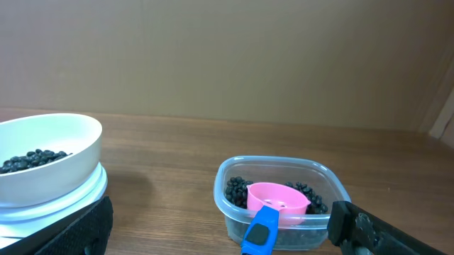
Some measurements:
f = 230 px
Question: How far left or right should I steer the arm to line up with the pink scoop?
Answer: Right: 7.1 cm

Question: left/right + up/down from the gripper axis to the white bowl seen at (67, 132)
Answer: Left: 26.1 cm / down: 9.2 cm

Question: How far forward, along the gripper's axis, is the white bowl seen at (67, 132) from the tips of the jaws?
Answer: About 26.4 cm

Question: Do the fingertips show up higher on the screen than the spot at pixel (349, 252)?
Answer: Yes

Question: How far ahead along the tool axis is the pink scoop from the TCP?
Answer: About 17.8 cm

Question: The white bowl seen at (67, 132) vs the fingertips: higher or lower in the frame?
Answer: Higher

